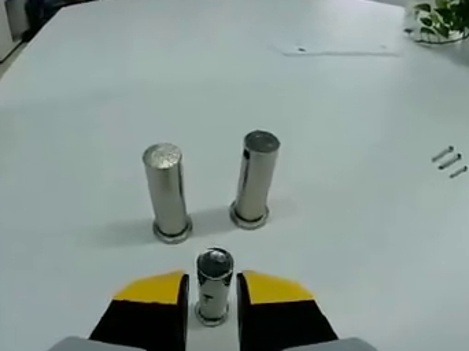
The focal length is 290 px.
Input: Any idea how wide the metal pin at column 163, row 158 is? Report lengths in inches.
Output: approximately 0.7 in
